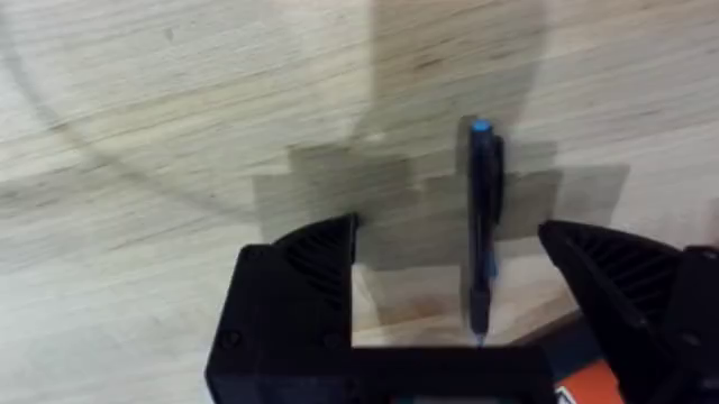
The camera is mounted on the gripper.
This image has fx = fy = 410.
**Question:** Distance, the spot at pixel [634, 124] to the black pen at [483, 225]? I need it in centimeters. Reply in plain English.
**Answer:** Approximately 8.1 centimetres.

**Question:** Which sits further from the lens, the spot at pixel [296, 95] or the black pen at [483, 225]? Reply in plain English.
**Answer:** That would be the black pen at [483, 225].

**Question:** Checking: how far is the spot at pixel [322, 131] from my camera right now? I need it in centimeters. Reply in plain English.
**Answer:** Estimated at 18.0 centimetres.

